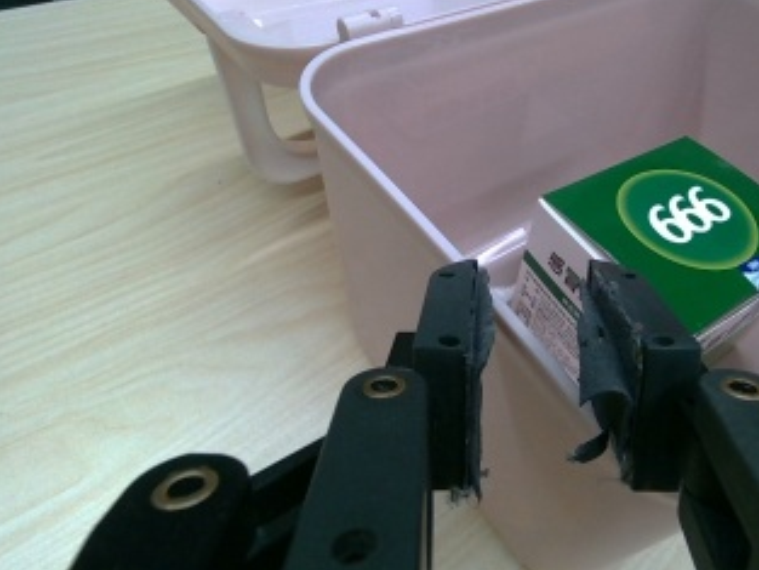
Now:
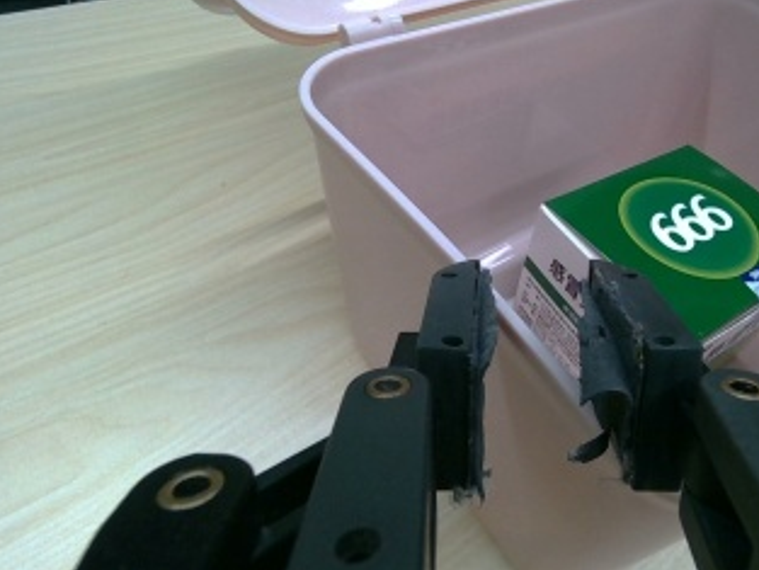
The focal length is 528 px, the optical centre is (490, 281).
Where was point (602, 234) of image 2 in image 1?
[601, 227]
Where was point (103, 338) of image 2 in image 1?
[103, 339]
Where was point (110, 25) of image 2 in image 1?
[100, 22]
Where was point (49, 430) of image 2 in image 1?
[53, 432]
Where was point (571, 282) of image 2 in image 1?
[569, 275]
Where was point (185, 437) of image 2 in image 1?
[189, 437]
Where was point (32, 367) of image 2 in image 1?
[34, 369]
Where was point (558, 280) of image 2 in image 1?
[557, 272]
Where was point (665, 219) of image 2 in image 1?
[663, 211]
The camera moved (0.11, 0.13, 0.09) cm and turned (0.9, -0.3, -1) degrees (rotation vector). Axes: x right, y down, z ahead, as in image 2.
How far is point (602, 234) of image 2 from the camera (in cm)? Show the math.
Same point in image 1: (601, 227)
Lens distortion: small
Corrected for the turn = (601, 227) rotated by (-0.9, 0.3, 1) degrees = (605, 237)
Parallax in x = 605 − 602 = 3 px, too small to triangulate
Depth ≈ 18.9 cm
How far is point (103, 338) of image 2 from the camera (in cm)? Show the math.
Same point in image 1: (103, 339)
Lens distortion: small
Corrected for the turn = (103, 339) rotated by (-0.9, 0.3, 1) degrees = (106, 340)
Parallax in x = 106 − 103 = 3 px, too small to triangulate
Depth ≈ 22.8 cm
